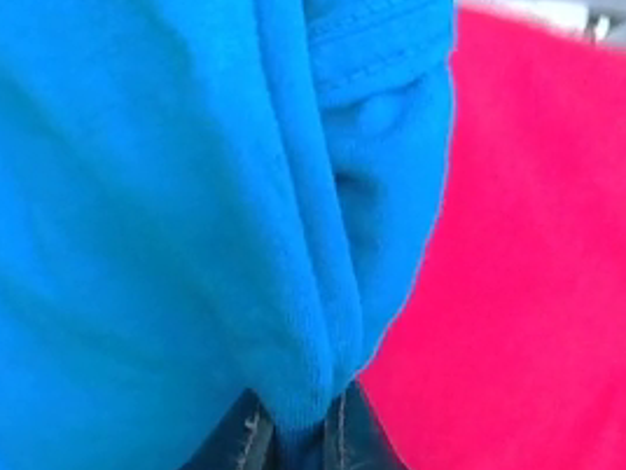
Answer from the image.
Query: Point to the magenta-pink t-shirt, then give the depth in cm.
Result: (x=554, y=323), 32 cm
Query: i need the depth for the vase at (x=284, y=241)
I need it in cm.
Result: I don't see any vase in this image.
